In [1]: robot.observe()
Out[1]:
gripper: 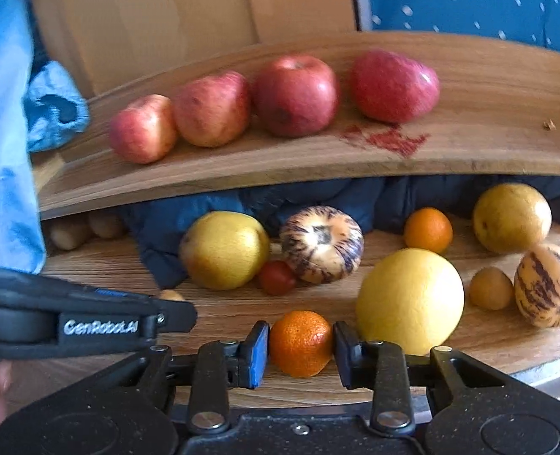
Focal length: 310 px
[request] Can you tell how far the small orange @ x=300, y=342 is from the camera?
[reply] It's 0.125 meters away.
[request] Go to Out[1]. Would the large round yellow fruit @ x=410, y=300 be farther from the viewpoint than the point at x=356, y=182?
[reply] no
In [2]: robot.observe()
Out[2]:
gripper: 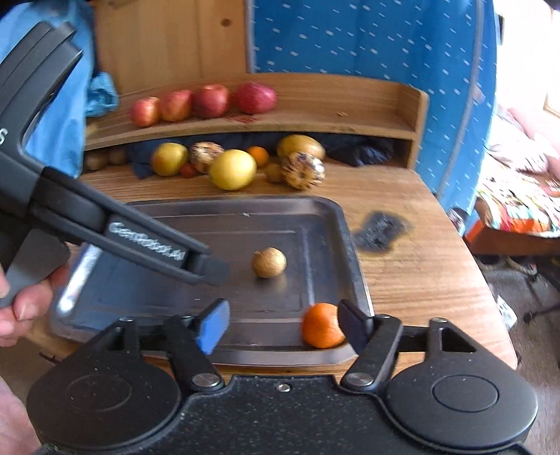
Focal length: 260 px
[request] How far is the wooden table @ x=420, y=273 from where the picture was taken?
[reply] Estimated at 0.233 meters.
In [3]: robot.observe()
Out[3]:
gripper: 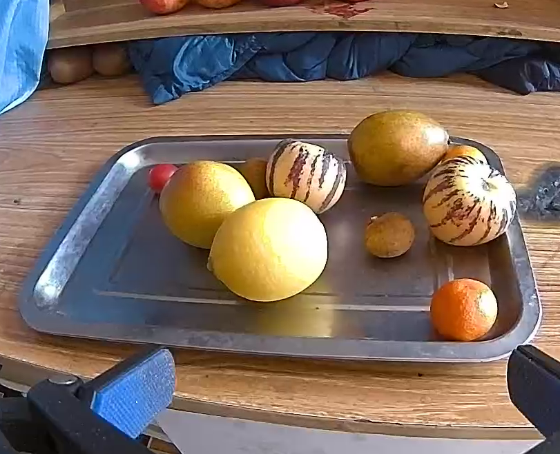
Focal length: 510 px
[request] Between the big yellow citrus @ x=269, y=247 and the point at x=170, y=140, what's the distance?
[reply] Just about 0.197 meters.
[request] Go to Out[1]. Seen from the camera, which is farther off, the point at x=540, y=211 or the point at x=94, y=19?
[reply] the point at x=94, y=19
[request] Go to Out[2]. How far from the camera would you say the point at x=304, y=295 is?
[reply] 0.221 meters, roughly.
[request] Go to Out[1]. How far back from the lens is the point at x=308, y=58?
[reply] I'd estimate 0.224 meters.
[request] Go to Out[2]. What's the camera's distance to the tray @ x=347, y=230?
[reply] Around 0.263 meters.
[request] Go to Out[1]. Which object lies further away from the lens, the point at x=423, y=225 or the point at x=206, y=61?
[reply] The point at x=206, y=61 is further.
